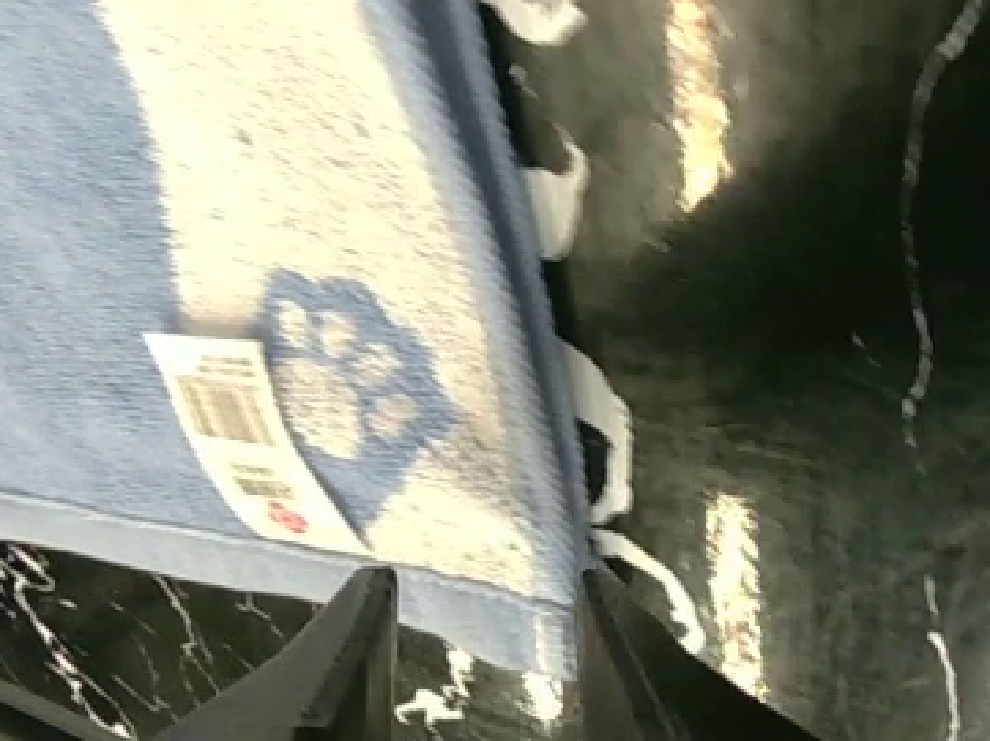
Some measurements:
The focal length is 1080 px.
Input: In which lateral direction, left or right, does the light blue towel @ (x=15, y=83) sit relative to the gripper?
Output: left
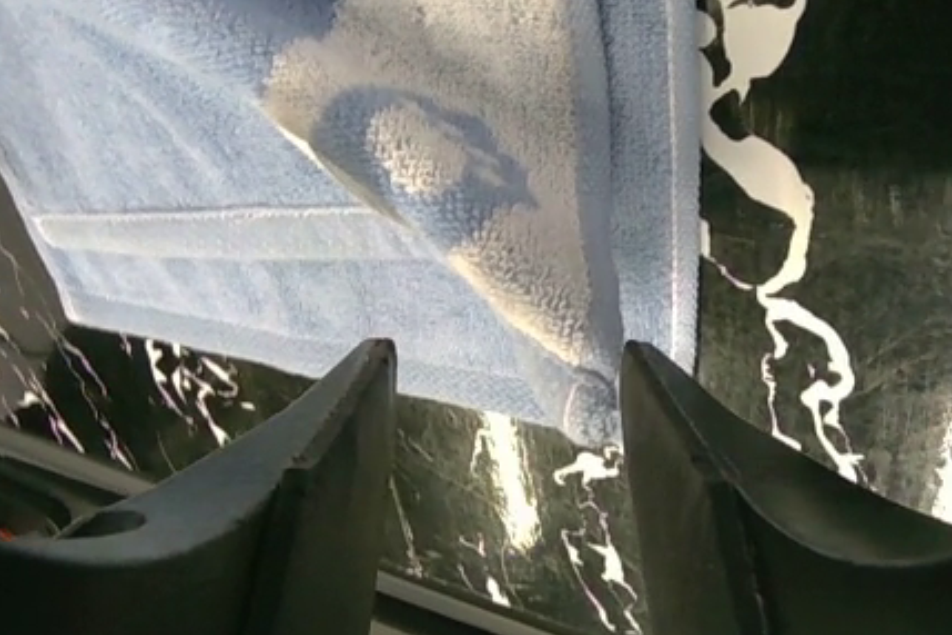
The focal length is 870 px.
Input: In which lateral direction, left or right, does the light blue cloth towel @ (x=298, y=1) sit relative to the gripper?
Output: left
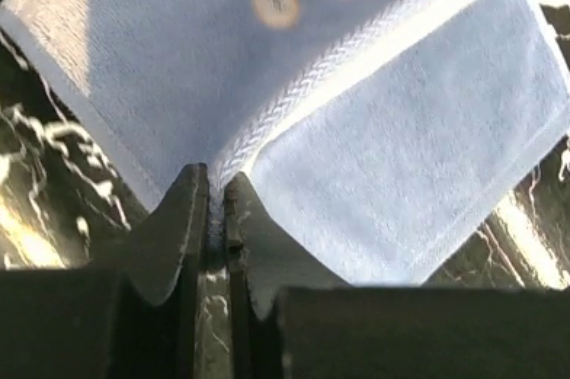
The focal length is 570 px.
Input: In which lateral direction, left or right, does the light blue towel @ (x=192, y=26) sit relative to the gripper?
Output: left
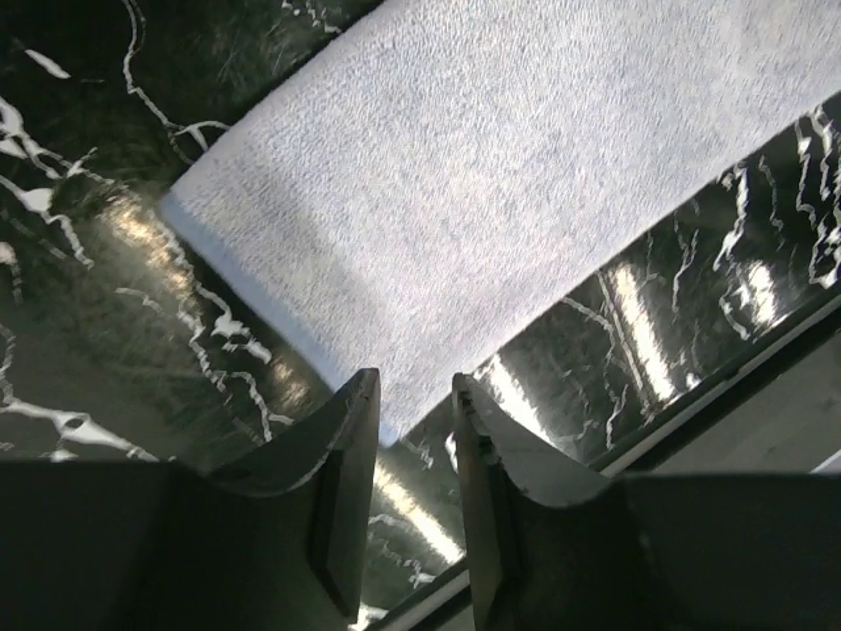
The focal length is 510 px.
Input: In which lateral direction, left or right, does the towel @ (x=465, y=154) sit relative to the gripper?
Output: right
